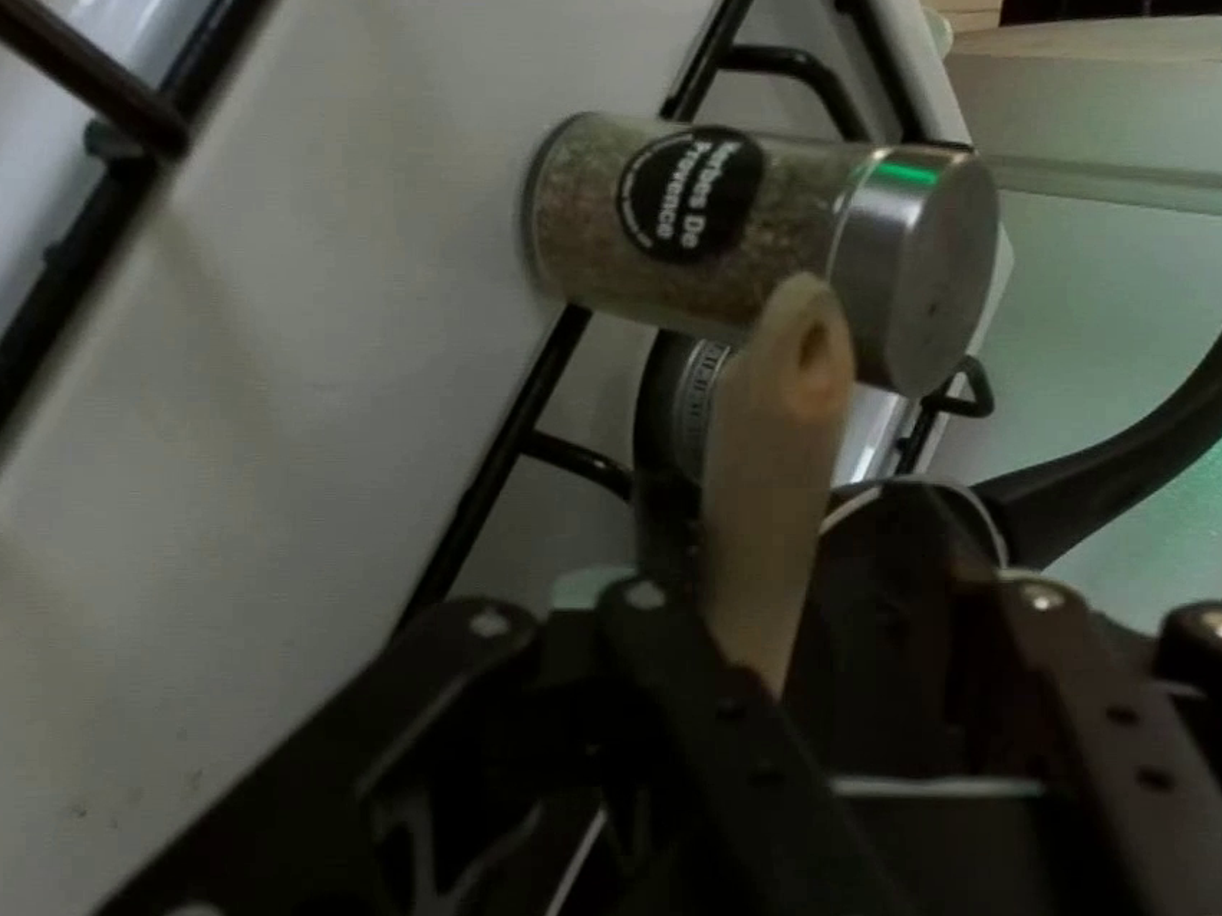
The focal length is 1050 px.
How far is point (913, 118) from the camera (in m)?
0.358
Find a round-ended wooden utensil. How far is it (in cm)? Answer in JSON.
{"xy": [777, 488], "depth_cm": 15.1}
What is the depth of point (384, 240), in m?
0.204
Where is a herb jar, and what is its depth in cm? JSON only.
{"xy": [592, 221], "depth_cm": 21.5}
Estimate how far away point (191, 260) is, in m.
0.176
